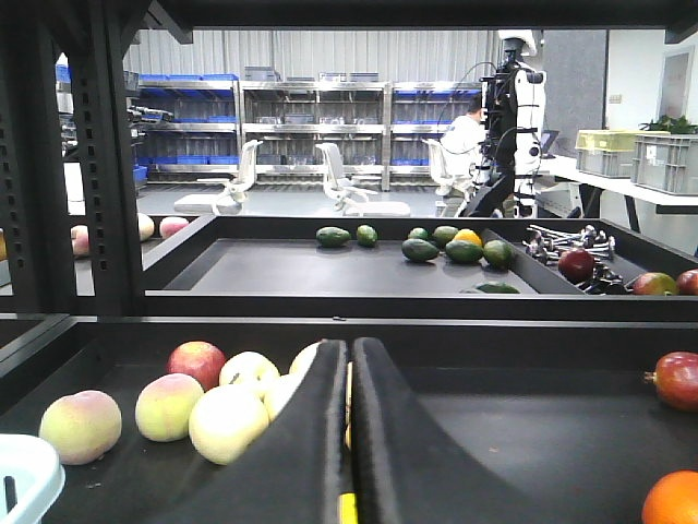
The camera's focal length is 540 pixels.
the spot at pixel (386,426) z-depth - 8.1 centimetres
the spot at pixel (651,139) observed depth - 224.8 centimetres
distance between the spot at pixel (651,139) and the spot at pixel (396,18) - 163.3 centimetres
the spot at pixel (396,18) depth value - 110.3 centimetres
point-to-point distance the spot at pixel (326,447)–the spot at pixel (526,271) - 122.7 centimetres
